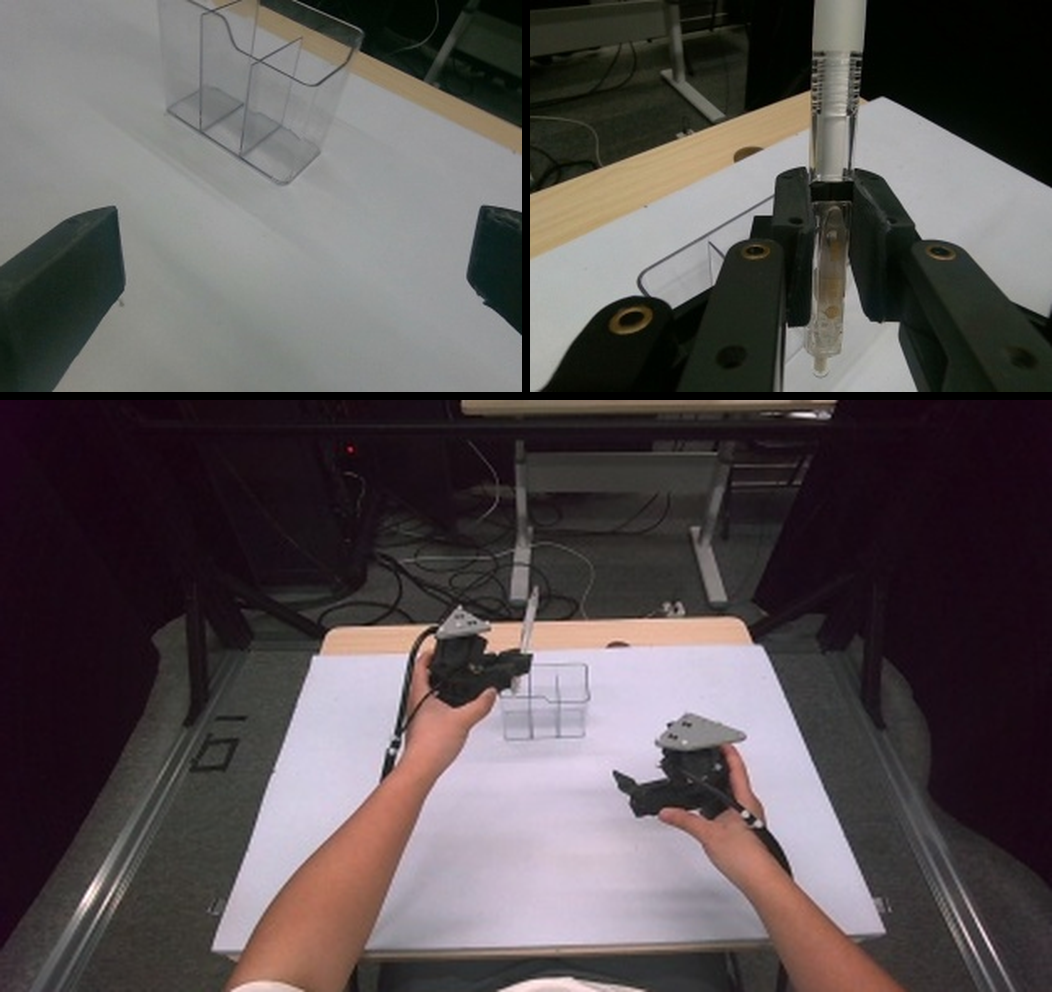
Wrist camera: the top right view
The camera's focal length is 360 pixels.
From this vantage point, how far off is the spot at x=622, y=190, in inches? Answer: It's roughly 14.8in from the lens.
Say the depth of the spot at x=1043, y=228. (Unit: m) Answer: Looks like 0.383m.
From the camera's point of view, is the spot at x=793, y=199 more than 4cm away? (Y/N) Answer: Y
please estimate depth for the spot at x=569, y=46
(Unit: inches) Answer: Close to 50.7in.
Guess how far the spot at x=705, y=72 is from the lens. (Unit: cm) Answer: About 180.1cm from the camera.
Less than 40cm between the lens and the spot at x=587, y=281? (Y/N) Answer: Y
